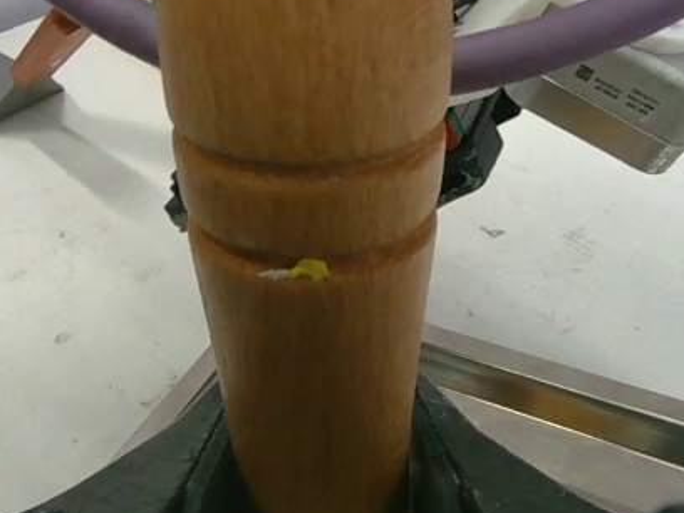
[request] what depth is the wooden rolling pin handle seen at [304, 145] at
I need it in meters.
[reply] Somewhere near 0.059 meters.
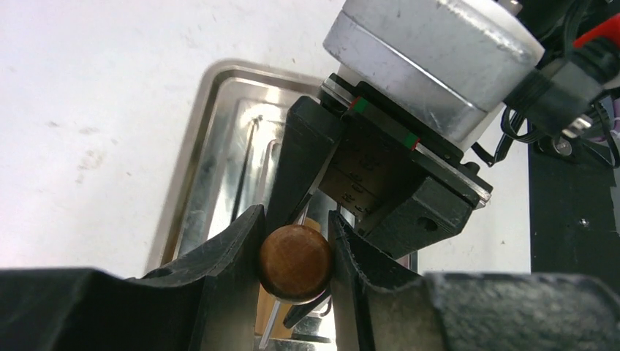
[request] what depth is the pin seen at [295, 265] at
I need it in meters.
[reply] Somewhere near 0.106 meters.
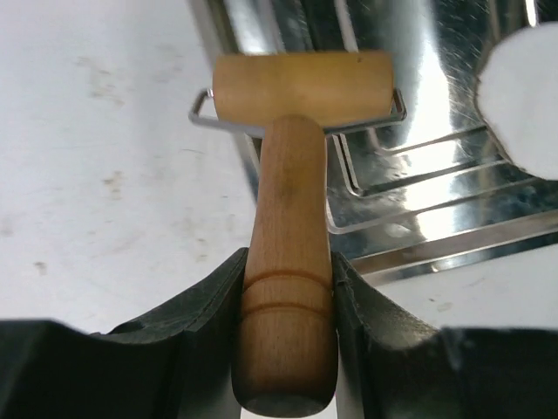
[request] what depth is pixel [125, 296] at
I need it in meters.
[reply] Somewhere near 0.302 meters.
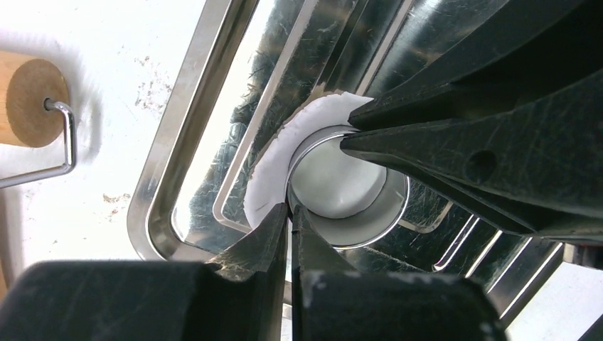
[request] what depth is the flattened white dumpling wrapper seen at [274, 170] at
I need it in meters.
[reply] Somewhere near 0.159 meters.
